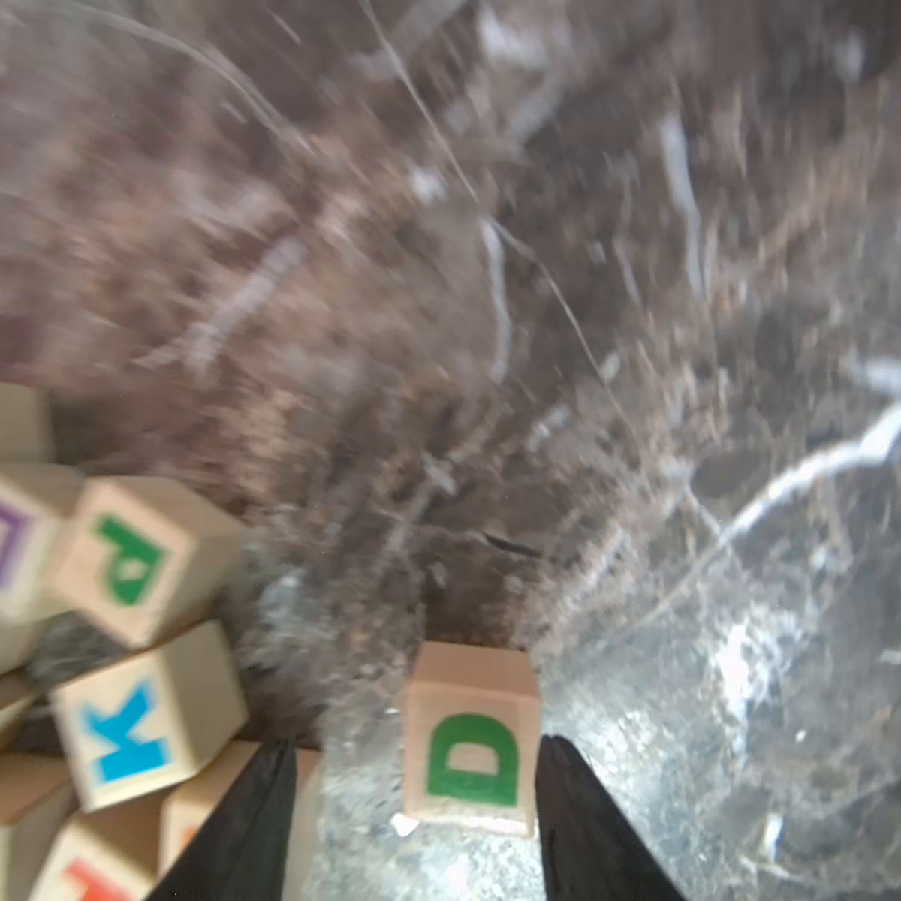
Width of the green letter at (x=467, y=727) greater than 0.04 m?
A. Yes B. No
B
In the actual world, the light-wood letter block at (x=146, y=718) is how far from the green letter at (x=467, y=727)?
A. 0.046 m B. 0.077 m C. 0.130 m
B
